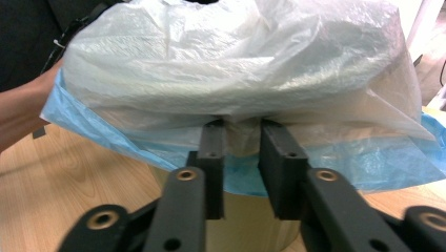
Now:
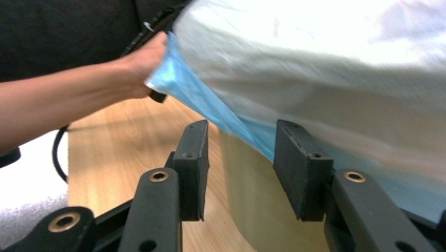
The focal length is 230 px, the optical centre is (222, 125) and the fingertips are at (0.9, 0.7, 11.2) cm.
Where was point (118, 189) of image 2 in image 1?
[60, 228]
